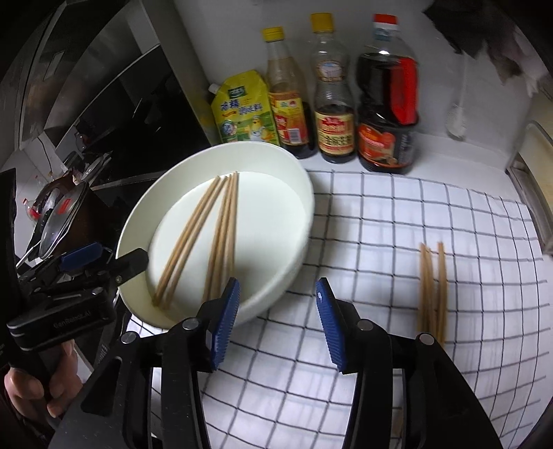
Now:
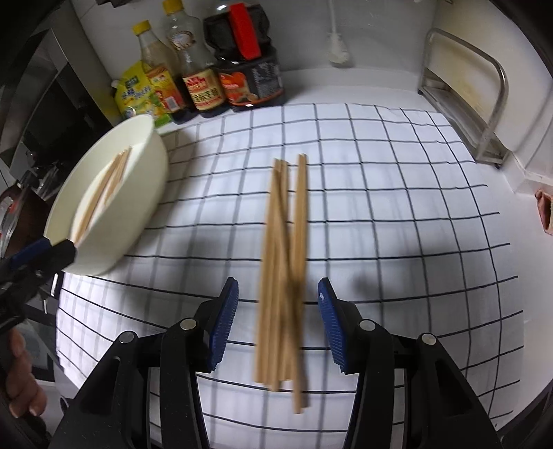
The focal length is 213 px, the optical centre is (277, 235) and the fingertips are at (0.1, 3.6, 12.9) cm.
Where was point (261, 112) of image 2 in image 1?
[401, 181]
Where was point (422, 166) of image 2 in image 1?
[513, 263]
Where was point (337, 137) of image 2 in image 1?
[464, 228]
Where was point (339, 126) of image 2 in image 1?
[465, 215]
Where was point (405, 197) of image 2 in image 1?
[501, 291]
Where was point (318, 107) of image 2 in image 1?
[448, 189]
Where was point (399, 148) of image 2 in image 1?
[501, 244]
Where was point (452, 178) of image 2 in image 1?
[528, 275]
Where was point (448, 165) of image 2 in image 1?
[528, 263]
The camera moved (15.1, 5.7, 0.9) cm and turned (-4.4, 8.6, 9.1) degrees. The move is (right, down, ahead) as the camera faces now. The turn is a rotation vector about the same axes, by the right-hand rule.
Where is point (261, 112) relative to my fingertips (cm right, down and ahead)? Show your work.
In image 1: (401, 181)
Lens distortion: too large to triangulate
Depth by eye ≈ 28.0 cm
Right of the camera ≈ -2.5 cm
Down from the camera ≈ -18.6 cm
From the fingertips = (right, down, depth) − fingertips = (-2.5, -18.6, 28.0) − (0.1, 3.6, 12.9) = (-2.6, -22.2, 15.1) cm
Is that point where the fingertips would close? no
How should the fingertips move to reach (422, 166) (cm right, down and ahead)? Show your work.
In image 1: (513, 263)
Lens distortion: too large to triangulate
Depth by eye ≈ 20.5 cm
Right of the camera ≈ 17.6 cm
Down from the camera ≈ -8.4 cm
From the fingertips = (right, down, depth) − fingertips = (17.6, -8.4, 20.5) − (0.1, 3.6, 12.9) = (17.5, -12.0, 7.6) cm
Is that point where the fingertips would close? no
